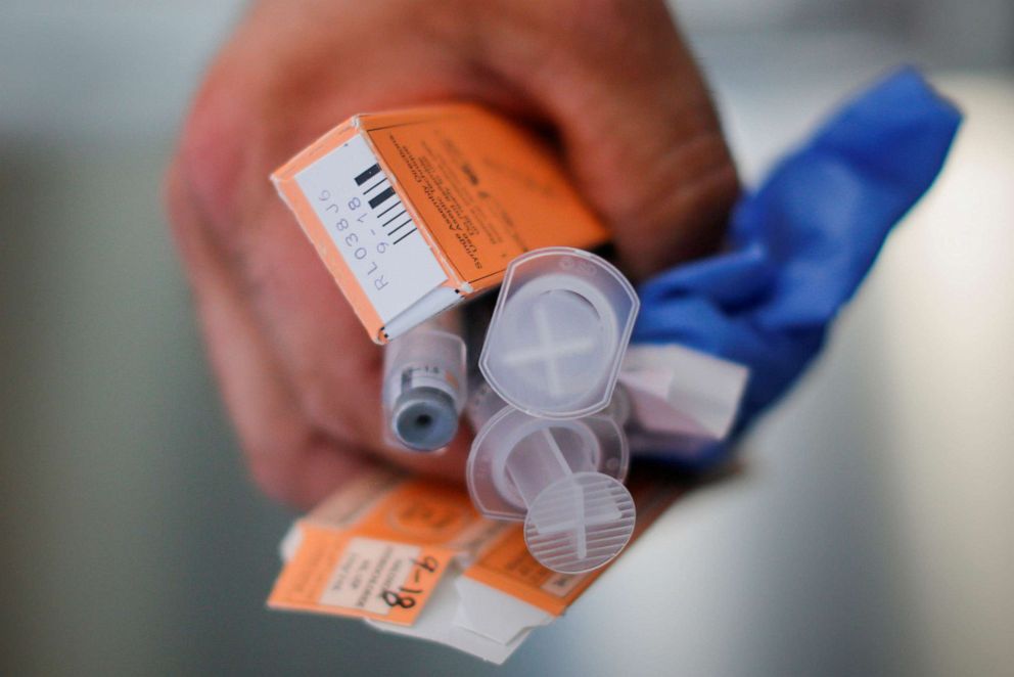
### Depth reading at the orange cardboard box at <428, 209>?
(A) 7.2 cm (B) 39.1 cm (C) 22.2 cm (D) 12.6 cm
C

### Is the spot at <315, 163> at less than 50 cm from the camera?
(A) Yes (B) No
A

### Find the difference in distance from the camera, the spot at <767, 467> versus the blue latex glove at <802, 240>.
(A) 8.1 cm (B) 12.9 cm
A

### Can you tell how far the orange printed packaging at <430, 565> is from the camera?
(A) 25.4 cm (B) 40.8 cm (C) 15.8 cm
A

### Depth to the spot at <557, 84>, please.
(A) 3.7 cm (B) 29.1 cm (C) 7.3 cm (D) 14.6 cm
B

